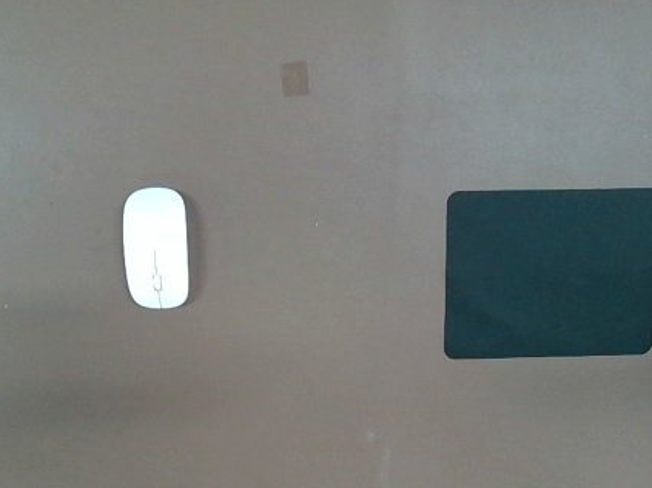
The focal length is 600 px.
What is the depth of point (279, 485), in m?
0.610
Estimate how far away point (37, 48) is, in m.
0.531
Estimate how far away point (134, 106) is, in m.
0.541
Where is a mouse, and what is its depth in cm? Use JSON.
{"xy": [156, 240], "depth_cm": 56.0}
